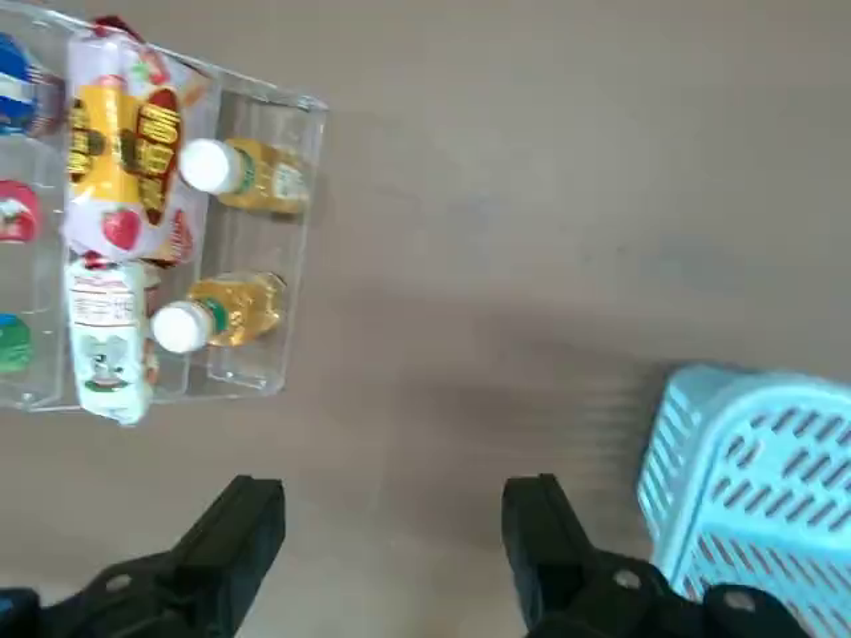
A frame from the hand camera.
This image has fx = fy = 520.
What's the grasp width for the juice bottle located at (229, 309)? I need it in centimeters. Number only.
6.4
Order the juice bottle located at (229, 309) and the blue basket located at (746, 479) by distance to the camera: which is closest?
juice bottle
